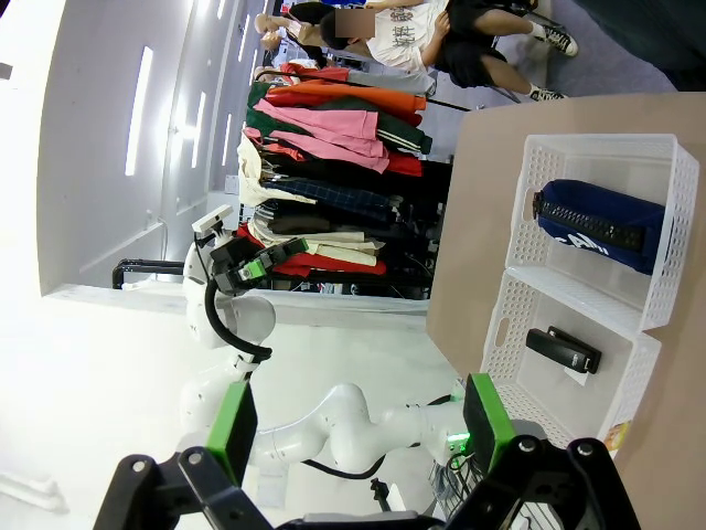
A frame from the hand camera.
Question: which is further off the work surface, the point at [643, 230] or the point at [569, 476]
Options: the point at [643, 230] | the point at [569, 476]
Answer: the point at [569, 476]

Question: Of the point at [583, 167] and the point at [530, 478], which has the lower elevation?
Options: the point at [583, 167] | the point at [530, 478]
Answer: the point at [583, 167]

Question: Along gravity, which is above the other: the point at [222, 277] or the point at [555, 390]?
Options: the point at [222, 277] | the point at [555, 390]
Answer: the point at [222, 277]

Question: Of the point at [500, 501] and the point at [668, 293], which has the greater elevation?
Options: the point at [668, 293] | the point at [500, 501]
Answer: the point at [500, 501]

